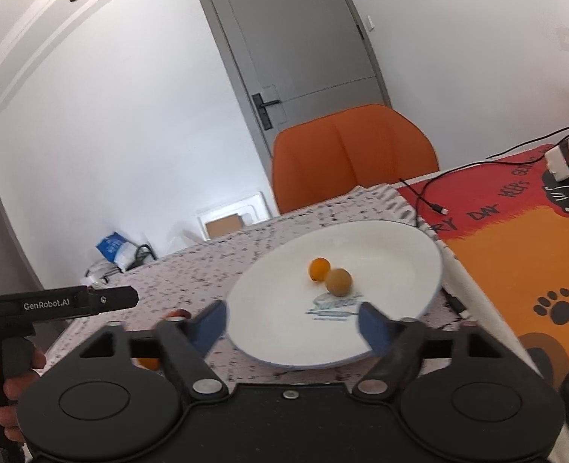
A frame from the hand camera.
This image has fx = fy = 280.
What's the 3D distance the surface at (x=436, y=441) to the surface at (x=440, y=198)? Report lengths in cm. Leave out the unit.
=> 43
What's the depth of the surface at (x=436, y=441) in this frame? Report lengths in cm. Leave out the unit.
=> 3
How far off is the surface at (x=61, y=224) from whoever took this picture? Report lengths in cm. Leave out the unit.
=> 187
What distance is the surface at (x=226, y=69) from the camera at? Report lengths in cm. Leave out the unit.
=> 148
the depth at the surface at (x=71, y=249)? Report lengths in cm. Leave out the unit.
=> 195
